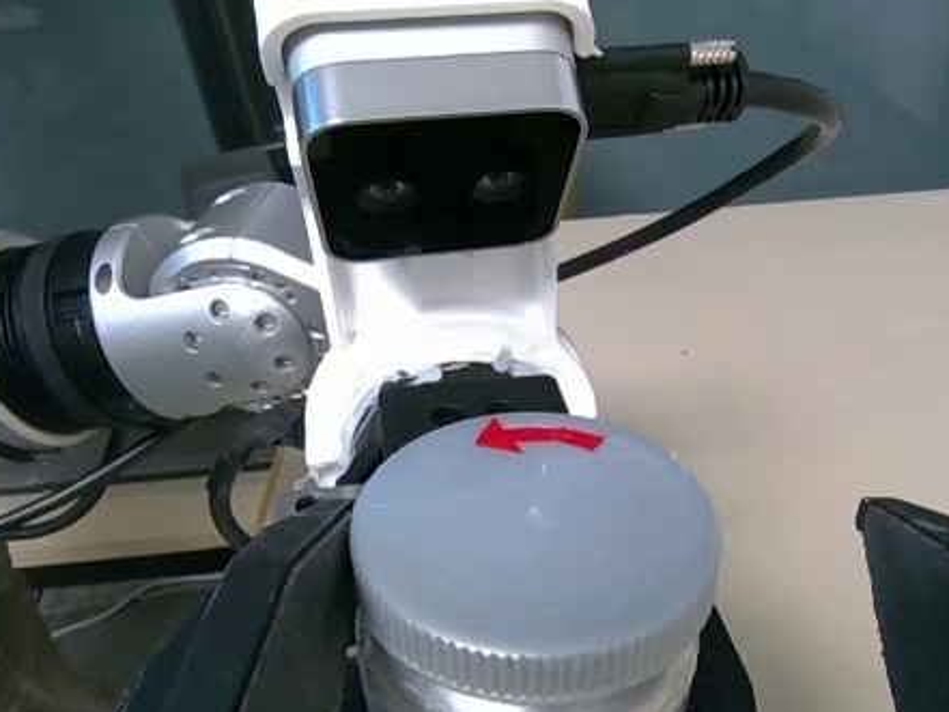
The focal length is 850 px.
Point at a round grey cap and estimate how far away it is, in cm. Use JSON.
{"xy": [539, 551], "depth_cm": 11.2}
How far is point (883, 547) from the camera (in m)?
0.117
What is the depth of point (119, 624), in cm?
107.1
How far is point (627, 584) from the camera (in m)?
0.108
